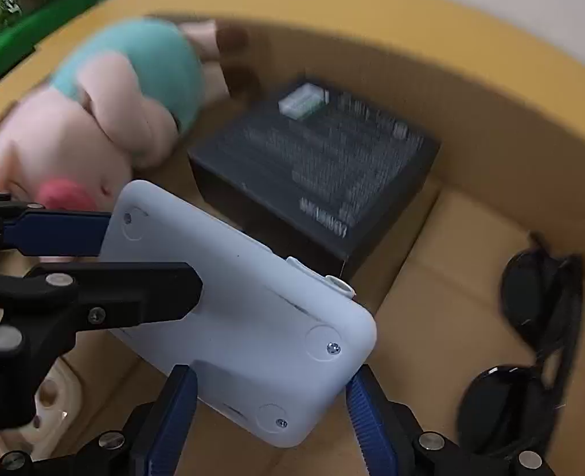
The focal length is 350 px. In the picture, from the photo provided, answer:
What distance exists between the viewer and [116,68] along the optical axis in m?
0.162

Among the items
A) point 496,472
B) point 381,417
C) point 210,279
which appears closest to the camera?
point 496,472

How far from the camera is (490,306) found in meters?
0.172

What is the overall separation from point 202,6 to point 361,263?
0.478 meters

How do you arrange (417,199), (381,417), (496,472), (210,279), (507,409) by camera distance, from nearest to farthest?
(496,472), (381,417), (210,279), (507,409), (417,199)

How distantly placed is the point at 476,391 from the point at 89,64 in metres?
0.271

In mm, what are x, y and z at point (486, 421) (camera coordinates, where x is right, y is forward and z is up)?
(96, 135, -84)

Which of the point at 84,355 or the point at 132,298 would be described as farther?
the point at 84,355

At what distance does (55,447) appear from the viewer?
0.437 ft

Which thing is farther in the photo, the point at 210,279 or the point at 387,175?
the point at 387,175

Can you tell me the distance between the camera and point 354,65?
178 millimetres

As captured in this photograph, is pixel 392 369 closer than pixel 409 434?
No

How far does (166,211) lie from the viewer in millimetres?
118

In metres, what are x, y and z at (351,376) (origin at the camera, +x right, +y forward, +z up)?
(0.020, 0.108, -0.045)

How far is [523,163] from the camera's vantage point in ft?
0.508

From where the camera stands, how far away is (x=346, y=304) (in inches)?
4.26

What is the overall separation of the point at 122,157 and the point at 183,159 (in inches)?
2.39

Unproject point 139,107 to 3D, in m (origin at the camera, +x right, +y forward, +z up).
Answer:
(-0.085, 0.176, 0.076)

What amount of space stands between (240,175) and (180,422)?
4.59 inches

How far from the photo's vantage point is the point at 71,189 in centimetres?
15.4

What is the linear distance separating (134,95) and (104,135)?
0.098 ft

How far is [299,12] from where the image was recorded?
394mm

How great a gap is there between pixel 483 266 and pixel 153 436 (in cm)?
18.8
